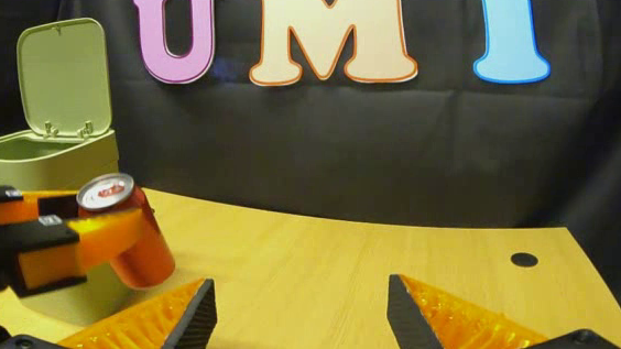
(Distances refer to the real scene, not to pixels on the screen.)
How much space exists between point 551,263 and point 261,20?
862mm

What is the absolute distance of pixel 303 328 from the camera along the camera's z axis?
1.534 ft

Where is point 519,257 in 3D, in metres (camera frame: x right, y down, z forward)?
(0.409, 0.201, 0.591)

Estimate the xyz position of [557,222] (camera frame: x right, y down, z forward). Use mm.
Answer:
(585, 156, 680)

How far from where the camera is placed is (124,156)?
0.964 metres

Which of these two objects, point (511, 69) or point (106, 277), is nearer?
point (106, 277)

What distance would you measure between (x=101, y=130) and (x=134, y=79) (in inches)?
18.61

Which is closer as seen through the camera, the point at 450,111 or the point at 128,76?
the point at 450,111

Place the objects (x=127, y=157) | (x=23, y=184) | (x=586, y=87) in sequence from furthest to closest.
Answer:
(x=127, y=157)
(x=586, y=87)
(x=23, y=184)

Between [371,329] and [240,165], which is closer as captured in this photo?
[371,329]

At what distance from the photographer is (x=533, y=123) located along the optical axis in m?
0.632

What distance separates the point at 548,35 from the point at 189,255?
0.901 meters

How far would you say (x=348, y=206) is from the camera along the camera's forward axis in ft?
2.675

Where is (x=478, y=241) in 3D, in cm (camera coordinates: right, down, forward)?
(35.1, 17.2, 67.1)

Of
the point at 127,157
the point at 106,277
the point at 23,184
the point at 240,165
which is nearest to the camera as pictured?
the point at 23,184

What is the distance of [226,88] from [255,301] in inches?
21.78

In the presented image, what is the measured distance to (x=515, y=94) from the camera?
62.5 centimetres

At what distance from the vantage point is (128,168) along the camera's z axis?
0.976 m

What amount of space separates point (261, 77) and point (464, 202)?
0.564 meters

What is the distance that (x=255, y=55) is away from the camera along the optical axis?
2.482 ft

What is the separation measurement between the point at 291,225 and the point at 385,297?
0.314 metres

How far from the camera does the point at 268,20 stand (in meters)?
0.722

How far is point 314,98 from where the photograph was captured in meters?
0.753
